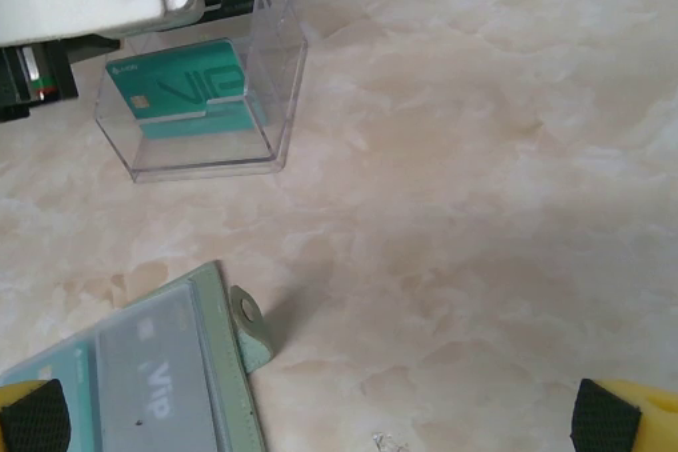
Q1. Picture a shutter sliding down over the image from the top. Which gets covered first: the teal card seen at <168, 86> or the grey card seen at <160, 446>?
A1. the teal card

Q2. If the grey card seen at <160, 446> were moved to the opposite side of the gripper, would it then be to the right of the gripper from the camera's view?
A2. yes

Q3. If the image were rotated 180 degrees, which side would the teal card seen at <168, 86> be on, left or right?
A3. right

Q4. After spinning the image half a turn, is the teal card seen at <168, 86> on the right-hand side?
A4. yes

